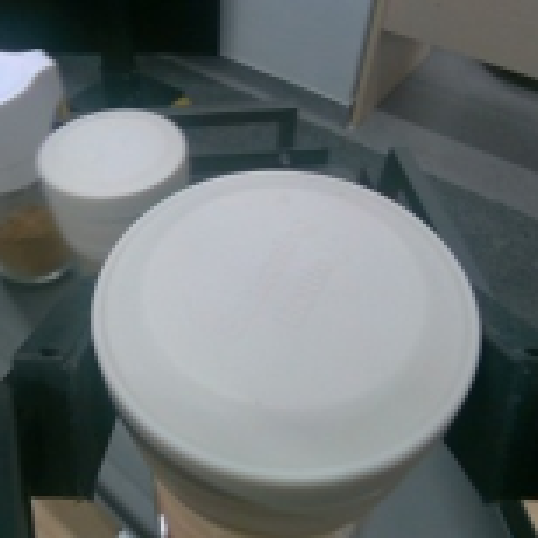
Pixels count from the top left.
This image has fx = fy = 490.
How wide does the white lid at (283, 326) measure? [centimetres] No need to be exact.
6
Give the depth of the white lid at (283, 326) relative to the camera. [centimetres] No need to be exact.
7
